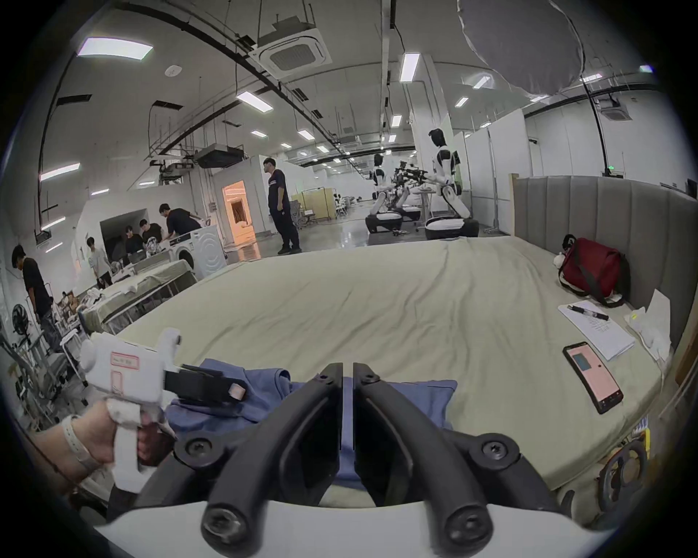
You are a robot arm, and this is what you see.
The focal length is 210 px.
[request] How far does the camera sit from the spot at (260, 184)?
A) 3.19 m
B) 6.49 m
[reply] B
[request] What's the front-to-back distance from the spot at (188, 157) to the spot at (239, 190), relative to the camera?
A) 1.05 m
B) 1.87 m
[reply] B
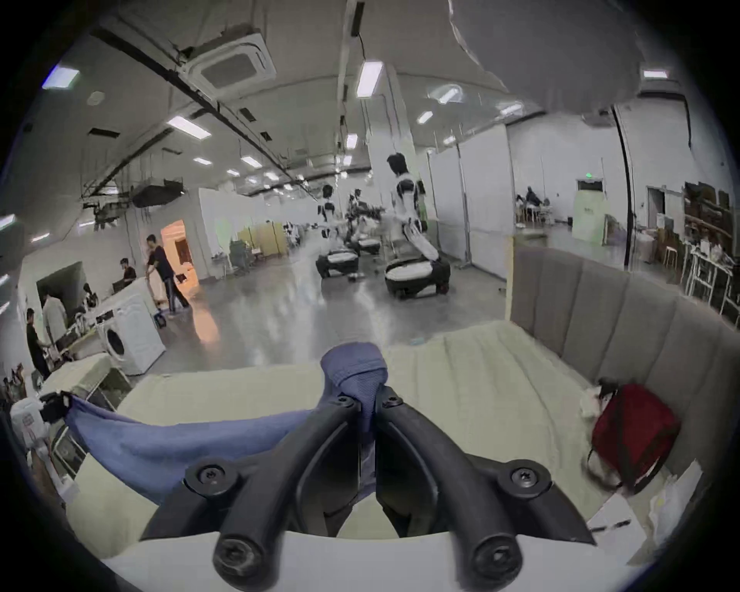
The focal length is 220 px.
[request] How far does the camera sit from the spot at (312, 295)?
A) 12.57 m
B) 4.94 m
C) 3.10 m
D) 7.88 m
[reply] C
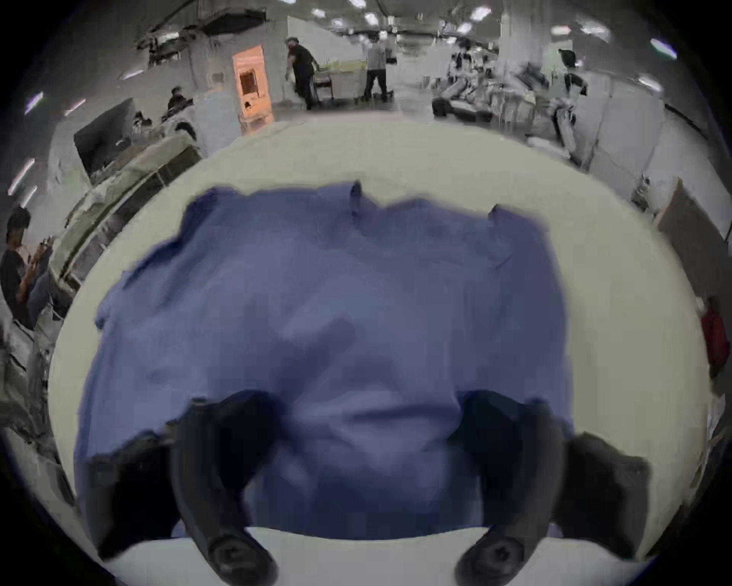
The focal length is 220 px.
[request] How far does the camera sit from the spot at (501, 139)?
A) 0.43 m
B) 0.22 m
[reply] A
